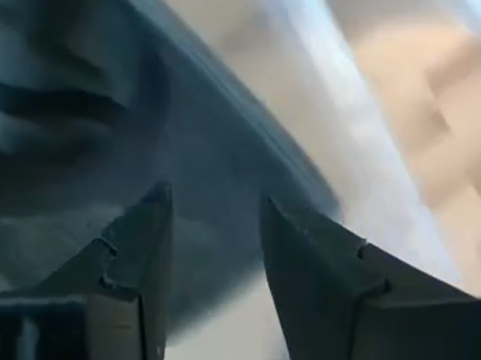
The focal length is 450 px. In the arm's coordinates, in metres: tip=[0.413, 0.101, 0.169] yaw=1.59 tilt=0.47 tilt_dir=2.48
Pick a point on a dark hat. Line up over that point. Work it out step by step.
Dark hat: pixel (14, 111)
Going straight down, the gripper lands at: (116, 162)
Gap right in the picture ≈ -0.055 m
Gap up in the picture ≈ 0.027 m
Picture right, in the arm's axes = (cos(yaw), sin(yaw)) = (cos(1.59), sin(1.59)) = (-0.019, 1.000)
Picture up, in the arm's axes = (-sin(yaw), cos(yaw)) = (-1.000, -0.019)
Move = gap right × picture right + gap up × picture up = -0.055 × (-0.019, 1.000) + 0.027 × (-1.000, -0.019) = (-0.026, -0.056) m
Target = tip + move = (0.413, 0.101) + (-0.026, -0.056) = (0.387, 0.045) m
Length of the move = √((-0.026)² + (-0.056)²) = 0.062 m
Already lined up (within 0.02 m)? 0.062 ≥ 0.02, so no
